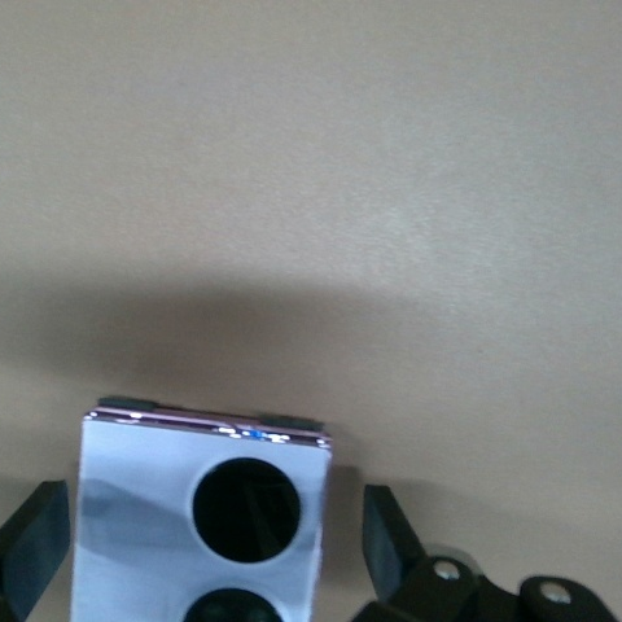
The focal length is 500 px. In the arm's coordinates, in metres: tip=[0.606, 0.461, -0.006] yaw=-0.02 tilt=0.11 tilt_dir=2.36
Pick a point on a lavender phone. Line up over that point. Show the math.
Lavender phone: at (202, 515)
Where the gripper would land: (220, 495)
Error right in the image ≈ -0.003 m
Error up in the image ≈ 0.001 m
Image right, in the arm's axes = (cos(yaw), sin(yaw)) = (cos(-0.02), sin(-0.02)) = (1.000, -0.020)
Image up, in the arm's axes = (-sin(yaw), cos(yaw)) = (0.020, 1.000)
Move = error right · image right + error up · image up = -0.003 · (1.000, -0.020) + 0.001 · (0.020, 1.000) = (-0.003, 0.001) m
Goal = tip + move = (0.606, 0.461) + (-0.003, 0.001) = (0.603, 0.462) m
Length of the move = √((-0.003)² + 0.001²) = 0.003 m
Lined up before the move (within 0.02 m)? 0.003 < 0.02, so yes
